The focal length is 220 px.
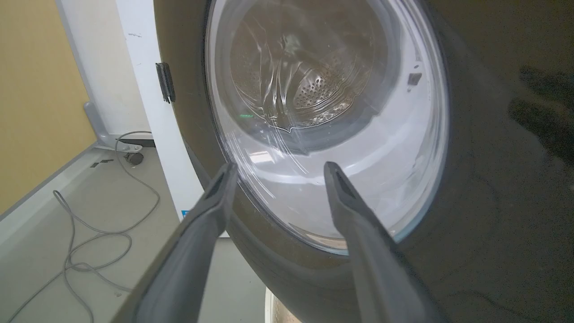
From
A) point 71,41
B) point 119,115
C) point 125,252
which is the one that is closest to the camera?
point 125,252

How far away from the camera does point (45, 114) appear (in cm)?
71.1

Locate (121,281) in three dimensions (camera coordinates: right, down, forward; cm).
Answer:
(-41.4, 32.3, 54.2)

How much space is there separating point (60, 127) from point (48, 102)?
0.097 m

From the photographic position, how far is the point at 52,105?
0.733 m

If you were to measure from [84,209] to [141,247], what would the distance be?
1.021 feet

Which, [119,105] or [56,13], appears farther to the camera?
[119,105]

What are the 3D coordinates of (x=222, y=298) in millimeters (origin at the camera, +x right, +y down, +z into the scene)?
(-147, 343, 519)

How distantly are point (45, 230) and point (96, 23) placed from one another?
0.732 meters

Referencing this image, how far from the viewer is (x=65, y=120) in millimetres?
788

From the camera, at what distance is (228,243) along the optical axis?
0.639 m

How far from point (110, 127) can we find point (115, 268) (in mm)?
704

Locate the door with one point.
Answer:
[493,201]

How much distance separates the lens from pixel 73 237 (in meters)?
0.641

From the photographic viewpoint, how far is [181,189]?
1.703 ft

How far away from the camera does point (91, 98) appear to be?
89.5cm

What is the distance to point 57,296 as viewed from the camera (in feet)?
1.640

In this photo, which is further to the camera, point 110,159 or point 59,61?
point 110,159
